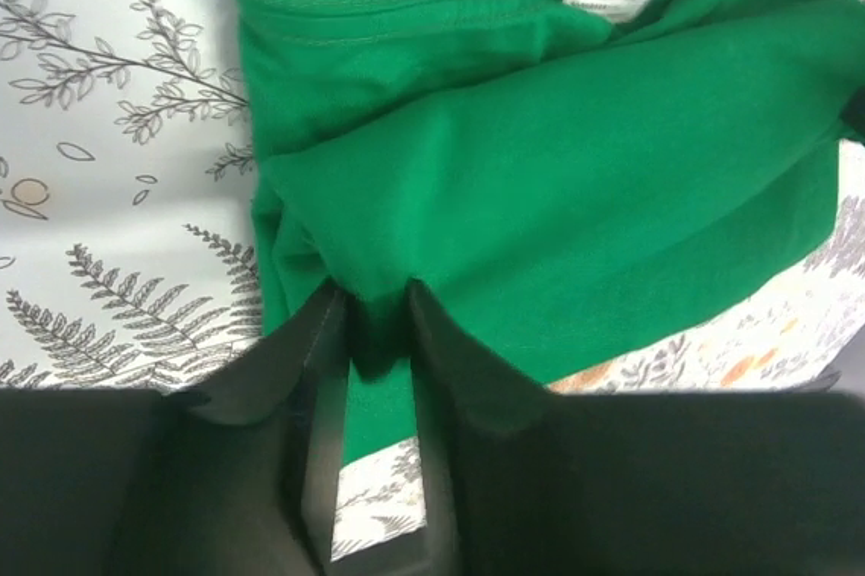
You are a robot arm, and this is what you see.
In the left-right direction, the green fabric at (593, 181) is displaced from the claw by 2 inches to the right.
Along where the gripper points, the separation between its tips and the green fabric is 1 inch.
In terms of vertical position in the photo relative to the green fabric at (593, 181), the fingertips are further down.
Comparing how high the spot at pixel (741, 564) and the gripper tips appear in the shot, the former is lower.
